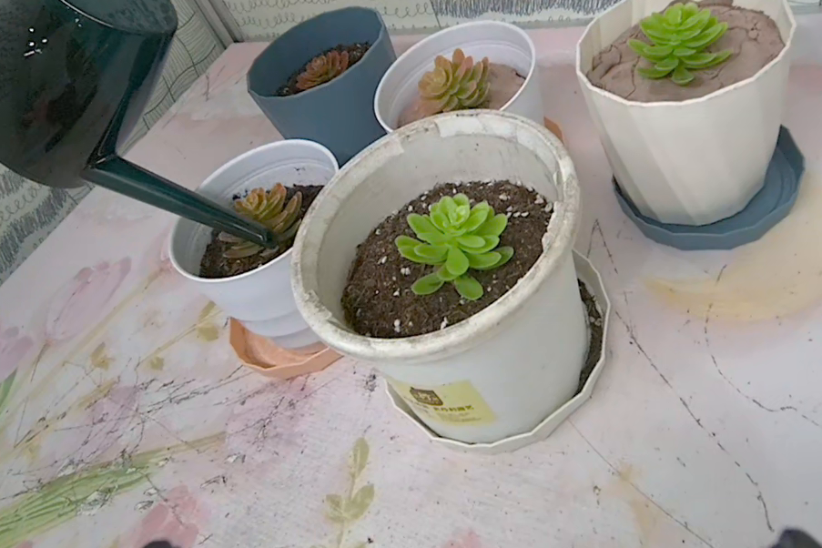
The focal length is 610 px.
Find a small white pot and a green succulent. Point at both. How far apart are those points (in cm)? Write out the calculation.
Small white pot: pixel (691, 151), depth ≈ 38.4 cm
Green succulent: pixel (679, 30), depth ≈ 39.8 cm
Gap in the image plane ≈ 7.5 cm
Depth gap = 39.8 − 38.4 = 1.4 cm
Distance = √(gap in the image plane² + depth gap²) = √(7.5² + 1.4²) = 7.6 cm
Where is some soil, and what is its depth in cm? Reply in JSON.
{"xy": [388, 310], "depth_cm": 34.8}
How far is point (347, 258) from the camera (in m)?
0.39
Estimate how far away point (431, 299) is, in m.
0.35
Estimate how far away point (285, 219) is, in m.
0.44
